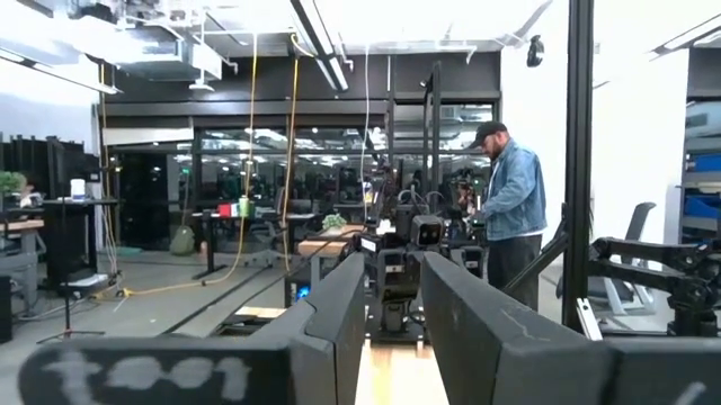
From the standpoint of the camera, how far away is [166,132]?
17.042 ft

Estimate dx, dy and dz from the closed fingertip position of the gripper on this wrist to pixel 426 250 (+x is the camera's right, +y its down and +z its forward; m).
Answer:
(0.103, 0.059, 0.544)

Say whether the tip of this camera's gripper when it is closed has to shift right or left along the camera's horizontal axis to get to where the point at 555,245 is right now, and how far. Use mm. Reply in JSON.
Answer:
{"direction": "right", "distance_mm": 393}

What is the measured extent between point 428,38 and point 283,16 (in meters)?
1.785

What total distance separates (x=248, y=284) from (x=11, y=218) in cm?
219.3

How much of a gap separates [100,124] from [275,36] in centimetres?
289.4

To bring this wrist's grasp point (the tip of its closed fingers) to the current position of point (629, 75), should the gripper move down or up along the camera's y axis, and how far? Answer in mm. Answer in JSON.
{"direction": "up", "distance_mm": 1369}

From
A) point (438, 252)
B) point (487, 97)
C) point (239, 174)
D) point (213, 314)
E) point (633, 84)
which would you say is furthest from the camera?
point (239, 174)

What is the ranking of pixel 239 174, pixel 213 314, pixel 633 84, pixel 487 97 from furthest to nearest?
pixel 239 174, pixel 487 97, pixel 633 84, pixel 213 314

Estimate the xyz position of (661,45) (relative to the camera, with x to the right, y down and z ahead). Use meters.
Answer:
(2.878, -1.557, 3.478)

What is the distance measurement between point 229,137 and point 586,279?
5153 mm

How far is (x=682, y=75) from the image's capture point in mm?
3625

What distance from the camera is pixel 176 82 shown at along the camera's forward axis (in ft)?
16.954

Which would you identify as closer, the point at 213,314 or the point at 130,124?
the point at 213,314

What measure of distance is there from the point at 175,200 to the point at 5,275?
8.536 feet

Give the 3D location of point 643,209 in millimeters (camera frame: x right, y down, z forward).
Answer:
(2025, 22, 2604)

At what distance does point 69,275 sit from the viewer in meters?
3.667

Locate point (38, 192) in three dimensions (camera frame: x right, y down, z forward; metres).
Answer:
(-3.261, -0.140, 3.624)

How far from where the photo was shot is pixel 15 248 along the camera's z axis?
10.410 ft

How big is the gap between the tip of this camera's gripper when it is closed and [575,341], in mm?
60

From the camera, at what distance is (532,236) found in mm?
2139

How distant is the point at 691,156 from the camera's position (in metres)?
3.954

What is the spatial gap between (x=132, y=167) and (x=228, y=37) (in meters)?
2.413

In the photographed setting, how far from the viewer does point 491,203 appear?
211.5 cm

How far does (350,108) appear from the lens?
5.047m

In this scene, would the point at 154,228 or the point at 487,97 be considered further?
the point at 154,228

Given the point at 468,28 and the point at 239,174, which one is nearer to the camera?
the point at 468,28
